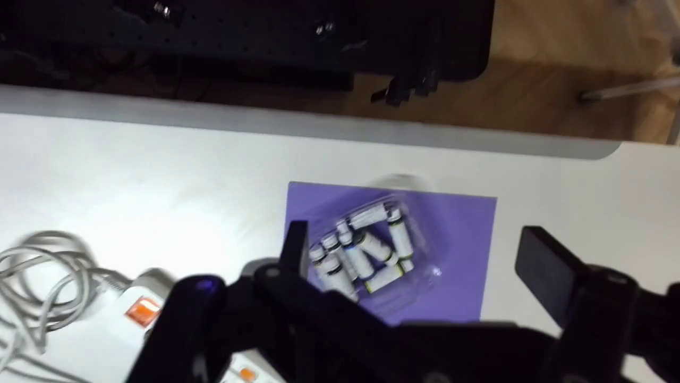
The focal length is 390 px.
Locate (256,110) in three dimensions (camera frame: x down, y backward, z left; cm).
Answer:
(-12.0, -56.3, 12.4)

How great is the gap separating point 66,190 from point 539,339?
0.575 m

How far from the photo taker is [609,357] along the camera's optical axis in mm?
76

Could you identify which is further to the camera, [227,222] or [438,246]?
[438,246]

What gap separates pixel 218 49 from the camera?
514 millimetres

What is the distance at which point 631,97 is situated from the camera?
172.5cm

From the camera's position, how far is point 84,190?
1.661 ft

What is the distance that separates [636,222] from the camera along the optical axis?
0.684 m

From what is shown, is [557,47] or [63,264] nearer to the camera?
[63,264]

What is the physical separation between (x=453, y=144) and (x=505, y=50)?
3.954 ft

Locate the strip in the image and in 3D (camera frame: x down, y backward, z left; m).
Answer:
[146, 287], at (0.121, -0.504, 0.253)

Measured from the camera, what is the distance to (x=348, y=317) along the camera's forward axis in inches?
3.49

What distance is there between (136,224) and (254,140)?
0.194m

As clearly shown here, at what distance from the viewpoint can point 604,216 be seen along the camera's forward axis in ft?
2.197

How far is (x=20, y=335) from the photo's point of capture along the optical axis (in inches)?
20.20

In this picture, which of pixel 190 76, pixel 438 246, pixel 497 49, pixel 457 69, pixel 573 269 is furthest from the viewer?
pixel 497 49

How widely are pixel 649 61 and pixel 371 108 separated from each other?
1299 mm

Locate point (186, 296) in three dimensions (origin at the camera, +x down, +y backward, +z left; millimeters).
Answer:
(27, -102, 41)
